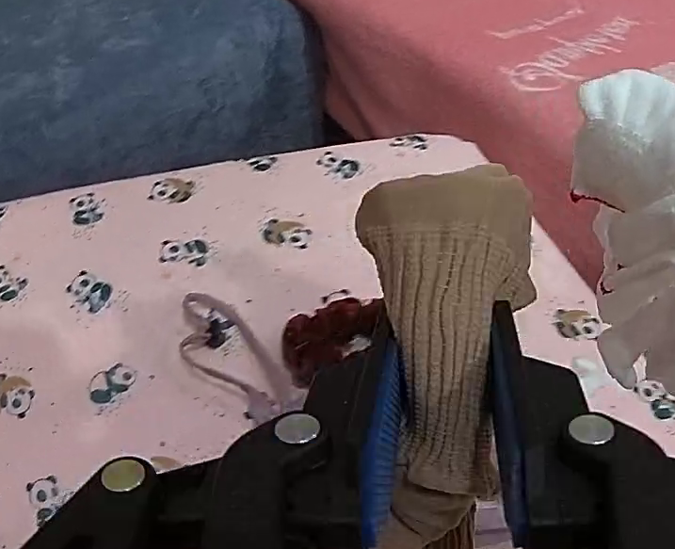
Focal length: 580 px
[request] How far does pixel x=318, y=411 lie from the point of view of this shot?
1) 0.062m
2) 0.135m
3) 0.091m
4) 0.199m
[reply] 3
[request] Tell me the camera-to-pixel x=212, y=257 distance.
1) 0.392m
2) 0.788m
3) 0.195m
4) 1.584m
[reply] 1
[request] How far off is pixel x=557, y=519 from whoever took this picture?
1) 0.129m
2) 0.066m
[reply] 2
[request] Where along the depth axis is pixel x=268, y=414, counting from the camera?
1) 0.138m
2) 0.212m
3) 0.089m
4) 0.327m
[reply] 4
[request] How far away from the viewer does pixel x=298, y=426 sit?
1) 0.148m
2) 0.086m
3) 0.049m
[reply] 2
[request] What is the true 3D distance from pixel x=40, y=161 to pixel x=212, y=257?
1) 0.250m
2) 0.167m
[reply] 1
